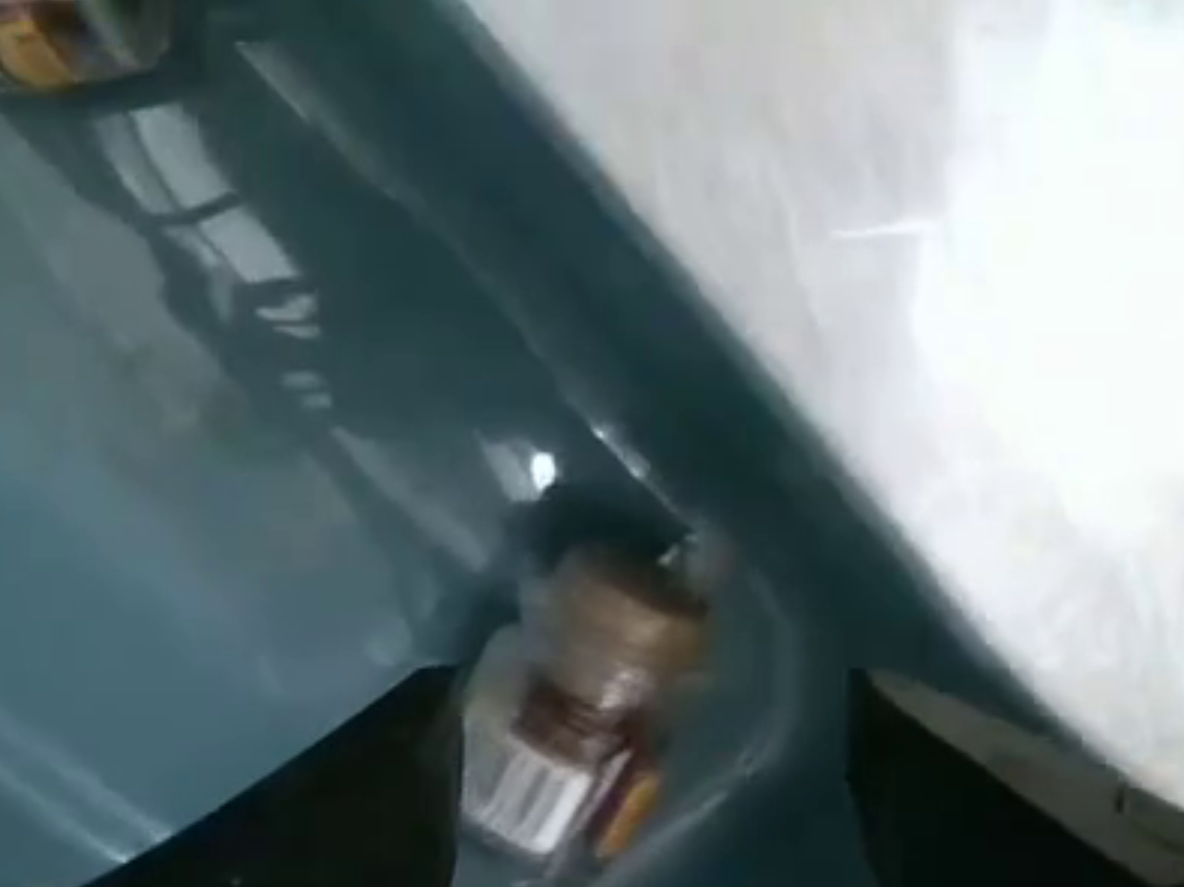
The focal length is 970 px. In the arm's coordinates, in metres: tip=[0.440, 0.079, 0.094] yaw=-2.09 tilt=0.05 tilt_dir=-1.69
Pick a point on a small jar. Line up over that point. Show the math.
Small jar: at (577, 675)
Going straight down, the gripper lands at: (601, 473)
Gap right in the picture: about -0.006 m
Gap up in the picture: about -0.036 m
Picture right, in the arm's axes = (cos(yaw), sin(yaw)) = (cos(-2.09), sin(-2.09)) = (-0.496, -0.868)
Picture up, in the arm's axes = (-sin(yaw), cos(yaw)) = (0.868, -0.496)
Move = gap right * picture right + gap up * picture up = -0.006 * (-0.496, -0.868) + (-0.036) * (0.868, -0.496) = (-0.028, 0.023) m
Goal = tip + move = (0.440, 0.079) + (-0.028, 0.023) = (0.412, 0.102) m
Distance to move = sqrt((-0.028)^2 + 0.023^2) = 0.036 m
Lined up to begin with (within 0.02 m)? 0.036 >= 0.02, so no
